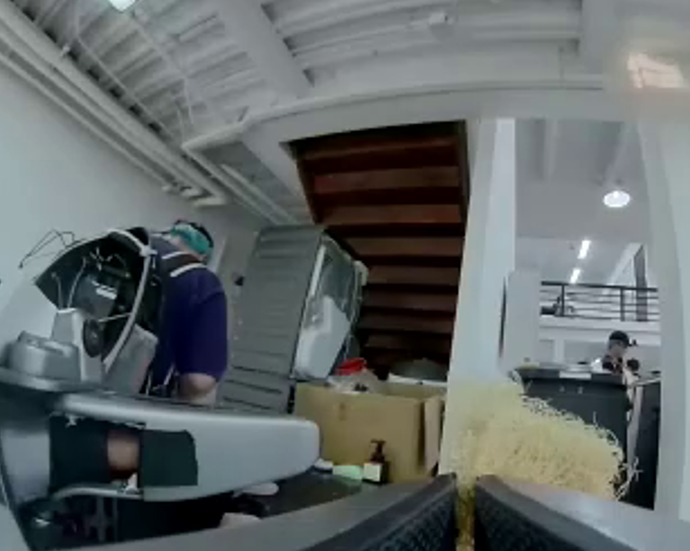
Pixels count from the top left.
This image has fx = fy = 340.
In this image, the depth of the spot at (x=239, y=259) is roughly 3.99 m.
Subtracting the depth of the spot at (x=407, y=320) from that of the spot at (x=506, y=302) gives -0.96 m.
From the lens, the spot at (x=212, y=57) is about 2.35 m away.
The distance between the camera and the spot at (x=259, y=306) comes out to 2.11 m.
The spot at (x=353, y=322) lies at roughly 2.35 m from the camera.
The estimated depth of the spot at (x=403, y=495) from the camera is 0.09 m.
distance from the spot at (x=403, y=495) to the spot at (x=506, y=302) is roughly 2.76 m
